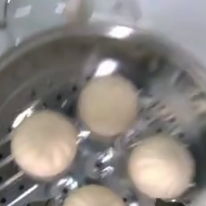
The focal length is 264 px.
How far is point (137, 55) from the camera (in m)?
0.329
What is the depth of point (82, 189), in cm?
29.1
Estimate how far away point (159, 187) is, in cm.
28.6
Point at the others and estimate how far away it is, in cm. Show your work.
Pixel: (109, 104)
Endpoints: (78, 104), (138, 104)
Size in pixels = 138 − 78 = 60 px
Real size ≈ 7.2 cm
Depth = focal length × real size / size in pixels = 264 × 7.2 / 60 = 31.7 cm
